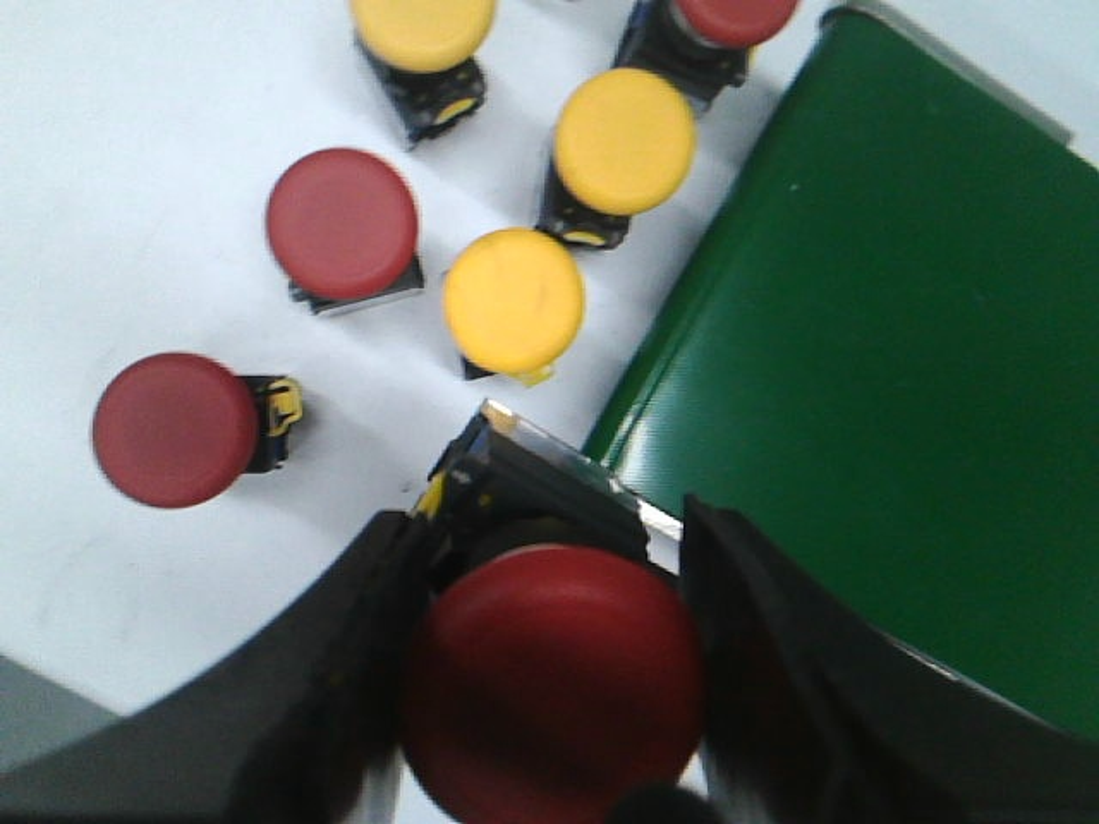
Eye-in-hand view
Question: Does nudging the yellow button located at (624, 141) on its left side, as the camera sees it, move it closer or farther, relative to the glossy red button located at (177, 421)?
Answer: farther

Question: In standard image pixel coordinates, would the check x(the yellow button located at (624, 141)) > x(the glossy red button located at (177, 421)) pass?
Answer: yes

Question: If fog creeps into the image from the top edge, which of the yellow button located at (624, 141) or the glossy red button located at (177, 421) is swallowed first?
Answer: the yellow button

